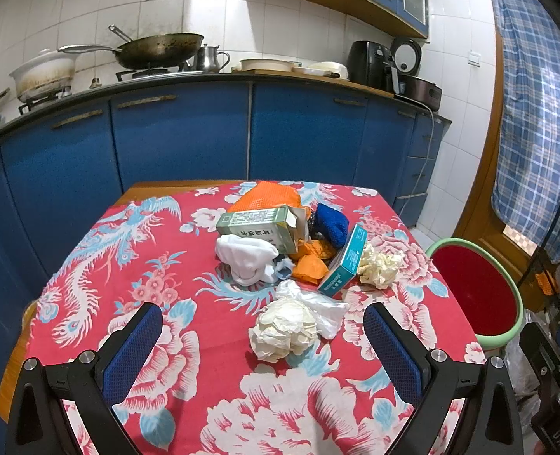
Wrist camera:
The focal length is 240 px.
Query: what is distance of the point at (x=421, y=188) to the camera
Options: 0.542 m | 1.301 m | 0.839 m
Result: 1.301 m
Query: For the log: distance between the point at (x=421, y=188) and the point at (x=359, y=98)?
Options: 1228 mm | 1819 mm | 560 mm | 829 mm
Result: 829 mm
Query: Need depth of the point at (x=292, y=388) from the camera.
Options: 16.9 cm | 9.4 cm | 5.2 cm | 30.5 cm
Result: 16.9 cm
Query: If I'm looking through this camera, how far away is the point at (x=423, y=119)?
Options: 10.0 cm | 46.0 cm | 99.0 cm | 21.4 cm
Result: 99.0 cm
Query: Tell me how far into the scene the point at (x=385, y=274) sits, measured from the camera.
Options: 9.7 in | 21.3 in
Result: 9.7 in
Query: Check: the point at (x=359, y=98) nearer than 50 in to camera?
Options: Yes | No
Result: Yes
